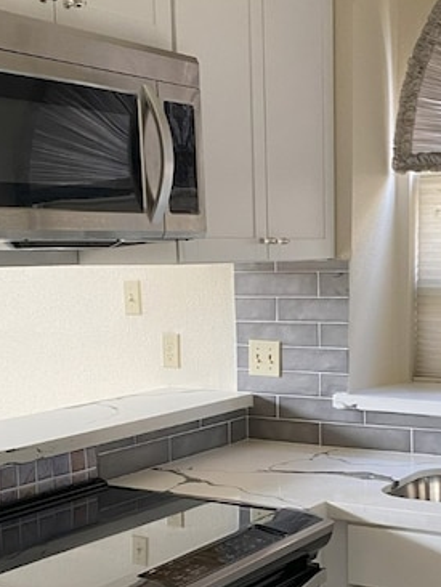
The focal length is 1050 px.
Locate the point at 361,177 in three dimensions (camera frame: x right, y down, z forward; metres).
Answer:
(0.38, -0.31, 2.88)

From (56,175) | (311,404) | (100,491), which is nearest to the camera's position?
(56,175)

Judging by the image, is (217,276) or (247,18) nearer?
(247,18)

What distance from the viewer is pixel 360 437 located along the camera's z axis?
2.87 meters

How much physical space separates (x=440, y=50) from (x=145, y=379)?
1.25 metres

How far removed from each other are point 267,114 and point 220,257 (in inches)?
15.3

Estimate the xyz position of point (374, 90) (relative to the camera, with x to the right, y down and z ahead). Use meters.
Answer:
(0.42, -0.55, 2.96)

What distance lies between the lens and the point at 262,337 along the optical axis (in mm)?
3001

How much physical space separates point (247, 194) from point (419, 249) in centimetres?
75

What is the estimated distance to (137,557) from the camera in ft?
6.46

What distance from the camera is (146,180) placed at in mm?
2130

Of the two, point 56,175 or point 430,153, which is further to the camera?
point 430,153

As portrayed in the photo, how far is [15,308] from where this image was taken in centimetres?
345

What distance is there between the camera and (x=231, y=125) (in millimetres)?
2509

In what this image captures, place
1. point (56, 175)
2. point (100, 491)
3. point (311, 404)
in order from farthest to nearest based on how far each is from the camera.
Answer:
point (311, 404) → point (100, 491) → point (56, 175)

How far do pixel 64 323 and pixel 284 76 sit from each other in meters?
1.08

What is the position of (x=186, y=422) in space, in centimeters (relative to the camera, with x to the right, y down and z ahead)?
(-9, 35, 283)

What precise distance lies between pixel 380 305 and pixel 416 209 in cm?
33

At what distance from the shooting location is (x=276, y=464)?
2.70 metres

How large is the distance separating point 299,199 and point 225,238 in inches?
12.7

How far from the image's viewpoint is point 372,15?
9.66 ft

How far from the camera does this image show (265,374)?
300 centimetres

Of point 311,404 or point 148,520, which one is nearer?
point 148,520
